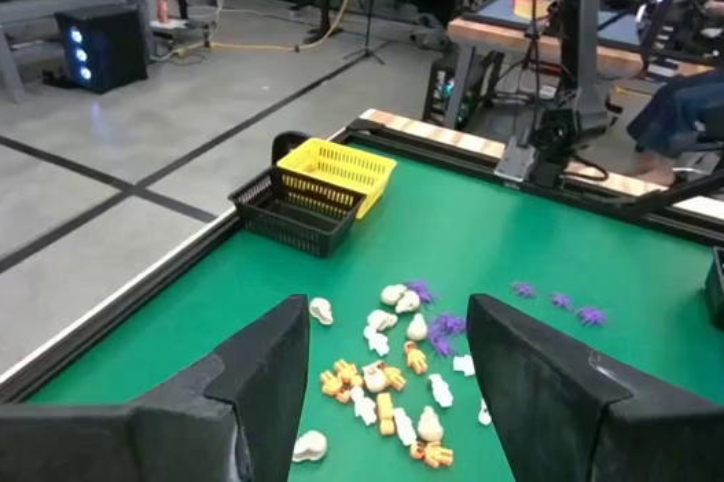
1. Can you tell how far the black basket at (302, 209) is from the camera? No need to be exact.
approx. 64 centimetres
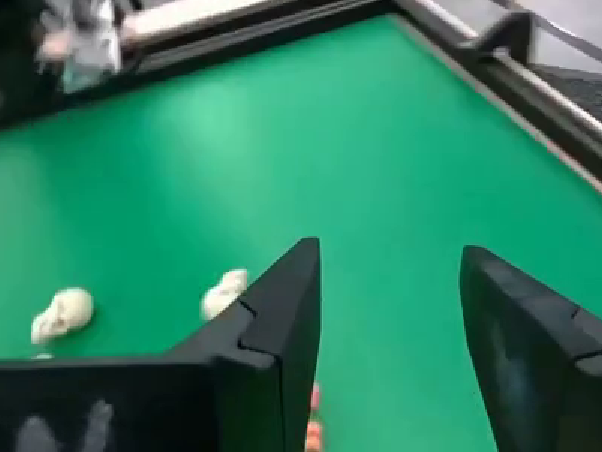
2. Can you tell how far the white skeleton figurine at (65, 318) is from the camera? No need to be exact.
approx. 27 centimetres
